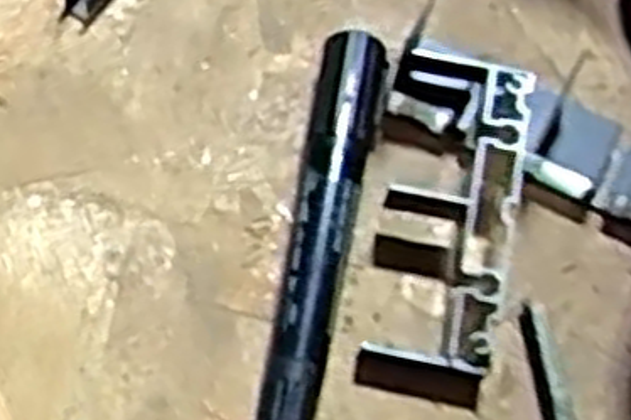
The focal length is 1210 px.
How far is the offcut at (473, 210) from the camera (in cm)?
34.5
